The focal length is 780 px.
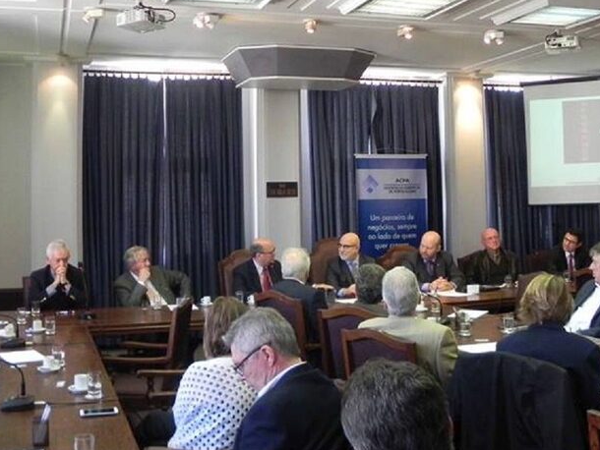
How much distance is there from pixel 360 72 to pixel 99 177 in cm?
286

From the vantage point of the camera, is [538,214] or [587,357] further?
[538,214]

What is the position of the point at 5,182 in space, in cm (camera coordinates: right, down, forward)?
(-286, -42, 771)

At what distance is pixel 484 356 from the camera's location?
287cm

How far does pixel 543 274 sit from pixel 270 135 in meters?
5.13

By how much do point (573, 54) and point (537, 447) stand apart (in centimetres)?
617

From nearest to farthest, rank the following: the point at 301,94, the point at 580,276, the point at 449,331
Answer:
1. the point at 449,331
2. the point at 580,276
3. the point at 301,94

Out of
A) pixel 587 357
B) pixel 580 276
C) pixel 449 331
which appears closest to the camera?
pixel 587 357

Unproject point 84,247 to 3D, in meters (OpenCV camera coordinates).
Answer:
(-2.18, 0.22, 8.01)

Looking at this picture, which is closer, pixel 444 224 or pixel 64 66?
pixel 64 66

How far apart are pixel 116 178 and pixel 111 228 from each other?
519mm

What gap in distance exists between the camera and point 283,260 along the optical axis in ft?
20.1

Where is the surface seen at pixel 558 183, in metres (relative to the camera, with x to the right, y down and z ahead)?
(2.94, -0.48, 8.72)

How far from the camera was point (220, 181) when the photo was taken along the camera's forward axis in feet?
27.6

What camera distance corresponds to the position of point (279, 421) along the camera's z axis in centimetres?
226

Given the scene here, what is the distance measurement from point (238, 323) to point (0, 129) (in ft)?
18.9

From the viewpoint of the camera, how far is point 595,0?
573 centimetres

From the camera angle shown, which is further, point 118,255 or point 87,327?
point 118,255

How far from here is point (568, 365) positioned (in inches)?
111

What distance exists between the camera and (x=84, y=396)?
3299 millimetres

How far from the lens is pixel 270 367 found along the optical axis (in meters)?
2.57

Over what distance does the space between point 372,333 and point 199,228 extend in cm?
509

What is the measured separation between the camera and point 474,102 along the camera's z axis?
892 centimetres
